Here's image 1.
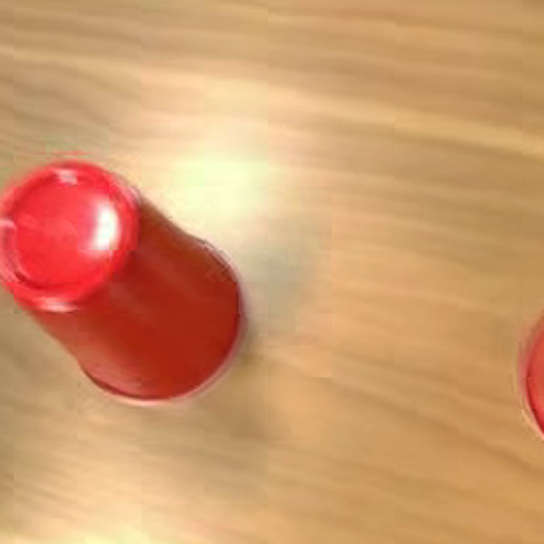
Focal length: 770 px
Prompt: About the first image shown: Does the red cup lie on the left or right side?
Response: left

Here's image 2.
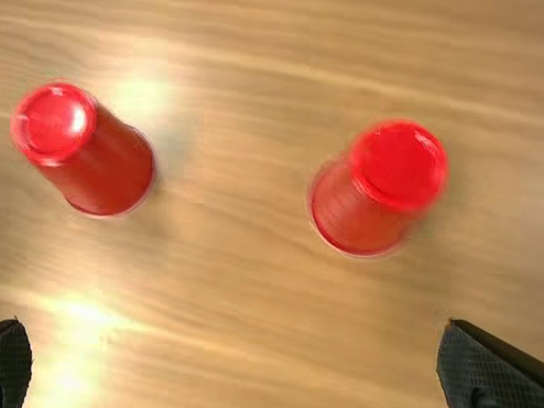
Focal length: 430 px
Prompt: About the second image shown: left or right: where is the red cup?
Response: left

